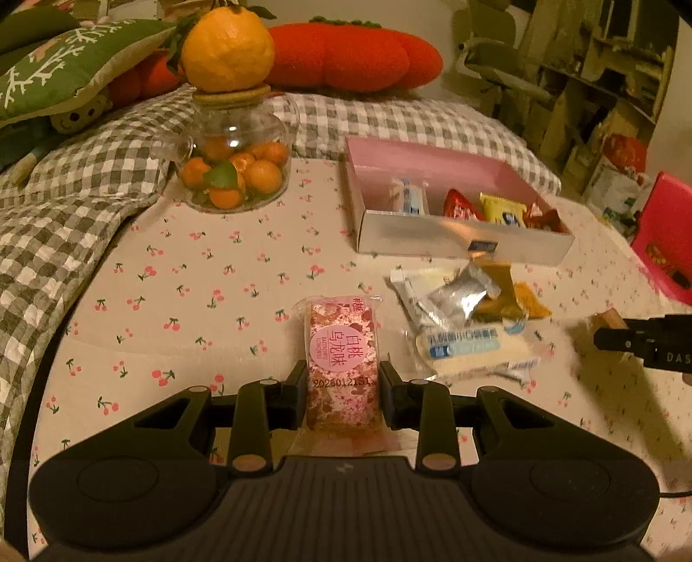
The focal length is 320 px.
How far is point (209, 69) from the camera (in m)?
0.222
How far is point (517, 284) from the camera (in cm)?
28.4
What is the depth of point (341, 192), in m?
0.372
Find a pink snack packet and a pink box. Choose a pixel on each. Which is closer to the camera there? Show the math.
Pink snack packet: at (340, 324), depth ≈ 15.7 cm
Pink box: at (376, 161), depth ≈ 42.4 cm
Depths: 15.7 < 42.4
Answer: pink snack packet
